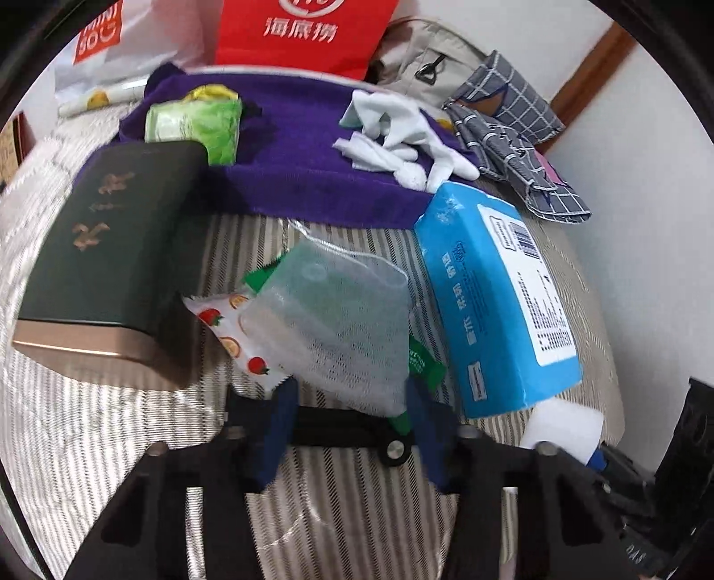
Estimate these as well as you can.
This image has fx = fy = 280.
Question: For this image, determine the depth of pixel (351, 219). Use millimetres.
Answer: The depth is 190 mm.

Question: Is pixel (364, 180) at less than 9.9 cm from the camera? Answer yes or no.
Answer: No.

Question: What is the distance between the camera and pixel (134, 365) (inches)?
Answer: Looks like 2.8 in.

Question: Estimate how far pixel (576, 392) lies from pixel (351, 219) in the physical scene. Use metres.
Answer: I get 0.303 m.

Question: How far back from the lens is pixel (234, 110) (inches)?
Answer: Looks like 5.8 in.

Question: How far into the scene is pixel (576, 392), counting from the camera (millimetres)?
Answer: 224 mm or so.

